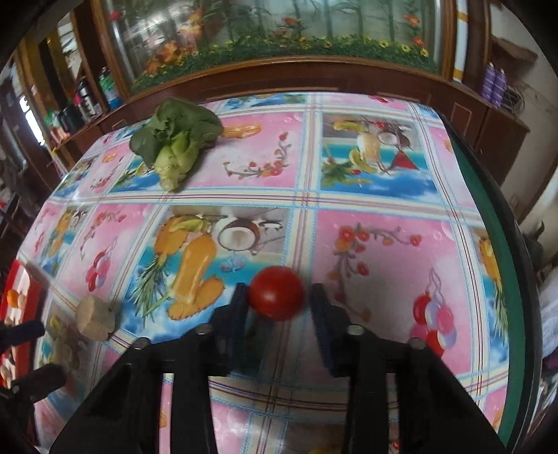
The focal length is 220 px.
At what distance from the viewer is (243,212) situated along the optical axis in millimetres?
173

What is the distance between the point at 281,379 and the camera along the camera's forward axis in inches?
3.89

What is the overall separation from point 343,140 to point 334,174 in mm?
55

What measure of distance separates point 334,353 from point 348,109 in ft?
0.860

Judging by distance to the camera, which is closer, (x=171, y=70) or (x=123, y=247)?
(x=123, y=247)

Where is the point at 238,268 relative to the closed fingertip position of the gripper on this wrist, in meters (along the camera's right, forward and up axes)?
(-0.028, 0.015, 0.013)

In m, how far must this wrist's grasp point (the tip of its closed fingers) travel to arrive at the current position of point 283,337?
0.028

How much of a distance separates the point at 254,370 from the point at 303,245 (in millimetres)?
88

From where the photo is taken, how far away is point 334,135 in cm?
21.3

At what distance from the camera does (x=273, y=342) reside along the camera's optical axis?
11.2 cm

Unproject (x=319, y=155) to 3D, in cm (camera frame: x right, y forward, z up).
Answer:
(4.3, 20.5, 7.9)

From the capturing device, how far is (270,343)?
11.2cm

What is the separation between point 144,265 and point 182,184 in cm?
9.7

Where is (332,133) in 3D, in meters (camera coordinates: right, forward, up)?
(0.062, 0.215, 0.110)

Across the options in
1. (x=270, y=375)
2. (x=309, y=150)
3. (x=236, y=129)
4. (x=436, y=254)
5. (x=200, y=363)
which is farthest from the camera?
(x=236, y=129)

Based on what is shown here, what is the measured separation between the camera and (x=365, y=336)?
0.071 meters

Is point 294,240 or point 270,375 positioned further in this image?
point 294,240

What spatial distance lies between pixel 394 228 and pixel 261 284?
109 mm

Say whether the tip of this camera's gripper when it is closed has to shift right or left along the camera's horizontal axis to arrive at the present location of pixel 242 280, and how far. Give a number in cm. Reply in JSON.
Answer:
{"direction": "left", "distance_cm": 2.4}

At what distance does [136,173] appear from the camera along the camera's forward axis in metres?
0.244

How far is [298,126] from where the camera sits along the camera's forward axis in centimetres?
22.7

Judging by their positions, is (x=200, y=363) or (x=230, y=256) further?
(x=230, y=256)

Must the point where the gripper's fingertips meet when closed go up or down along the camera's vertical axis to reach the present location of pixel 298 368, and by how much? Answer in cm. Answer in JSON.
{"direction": "down", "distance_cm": 3.9}

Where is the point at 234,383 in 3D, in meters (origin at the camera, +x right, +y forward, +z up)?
(-0.024, 0.099, -0.086)

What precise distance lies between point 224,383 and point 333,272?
3.81 inches

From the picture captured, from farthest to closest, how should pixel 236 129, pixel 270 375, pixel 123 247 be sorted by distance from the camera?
1. pixel 236 129
2. pixel 123 247
3. pixel 270 375

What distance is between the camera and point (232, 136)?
9.52 inches
